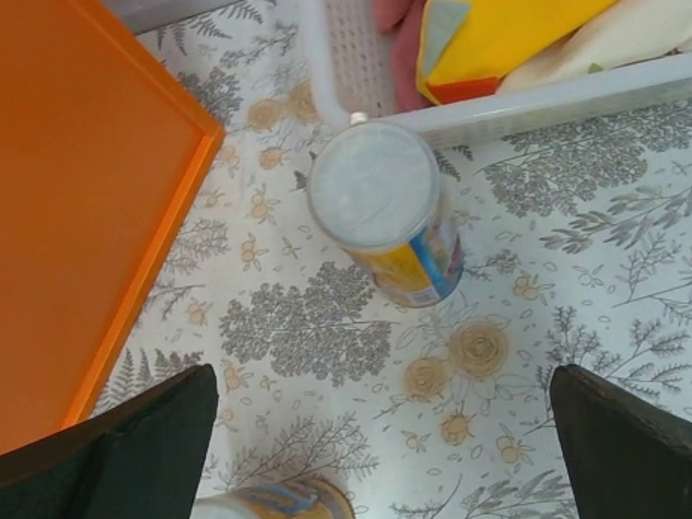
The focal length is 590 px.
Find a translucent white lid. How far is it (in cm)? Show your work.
Pixel: (373, 184)
Edges: (327, 232), (421, 139)
Apparent size = √((421 - 327)² + (232 - 139)²) = 132 px
Actual size ≈ 6.3 cm
Depth = focal length · actual size / apparent size = 590 · 6.3 / 132 = 28.2 cm
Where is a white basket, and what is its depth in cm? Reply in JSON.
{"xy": [346, 53], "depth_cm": 37.5}
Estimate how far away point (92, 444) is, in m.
0.092
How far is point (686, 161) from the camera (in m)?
0.393
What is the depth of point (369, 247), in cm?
28.3
